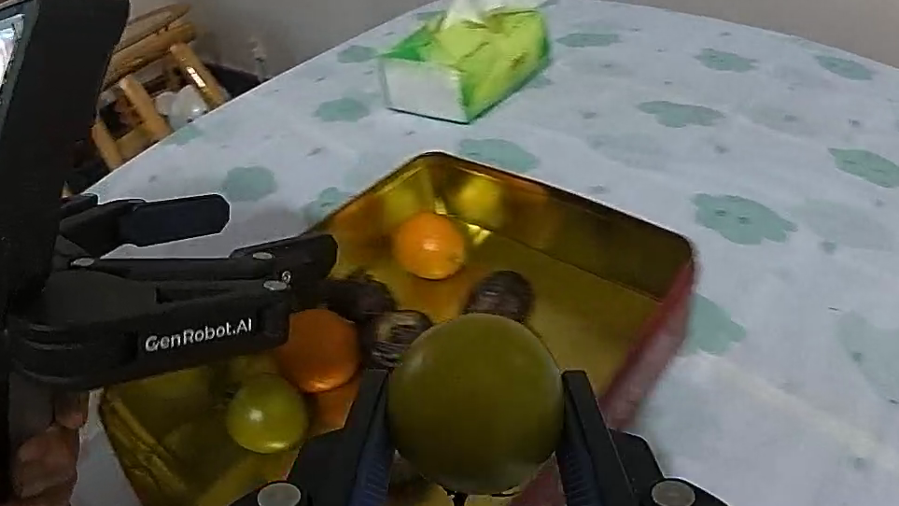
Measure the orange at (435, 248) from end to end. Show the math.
Physical span: about 4.1 cm
Endpoints: (397, 229), (463, 262)
Span in pixels = sqrt((463 - 397)^2 + (262 - 229)^2) = 74 px
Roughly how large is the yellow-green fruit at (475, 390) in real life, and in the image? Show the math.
Physical span: about 3.4 cm
Endpoints: (475, 314), (475, 493)
Span in pixels = 493 - 314 = 179 px
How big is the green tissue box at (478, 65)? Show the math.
Physical span: about 15.4 cm
Endpoints: (380, 78), (548, 57)
Span in pixels = sqrt((548 - 380)^2 + (78 - 57)^2) = 169 px
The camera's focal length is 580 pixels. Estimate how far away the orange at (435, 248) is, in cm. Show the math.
Distance = focal length * physical span / span in pixels = 580 * 4.1 / 74 = 32.1 cm
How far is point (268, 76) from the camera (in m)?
2.013
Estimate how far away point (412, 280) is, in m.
0.321
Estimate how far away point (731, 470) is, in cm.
20.4
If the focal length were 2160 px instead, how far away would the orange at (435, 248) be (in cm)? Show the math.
Distance = focal length * physical span / span in pixels = 2160 * 4.1 / 74 = 119.7 cm
